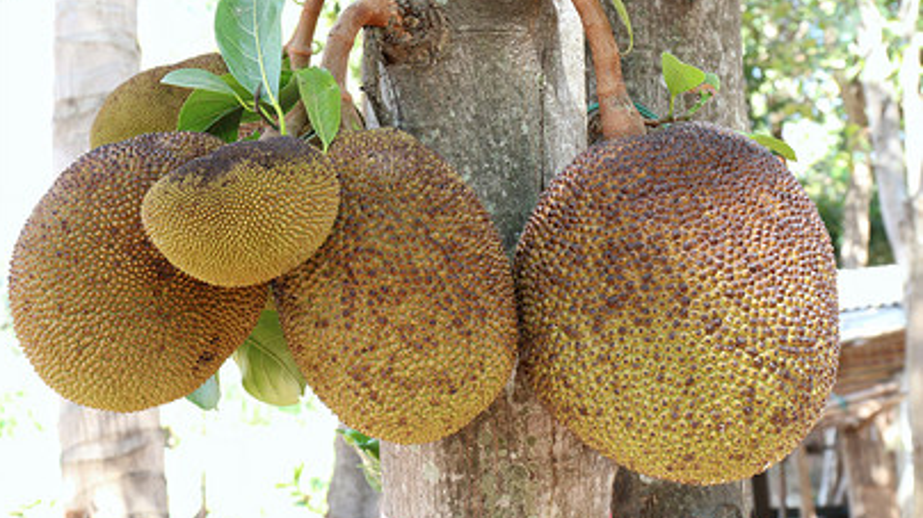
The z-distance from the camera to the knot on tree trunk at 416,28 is one hundred thirty-eight centimetres.
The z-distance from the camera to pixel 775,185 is one hundred thirty-five centimetres.
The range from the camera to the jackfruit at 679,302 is one hundred twenty-five centimetres.
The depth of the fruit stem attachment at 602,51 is one hundred forty-four centimetres.
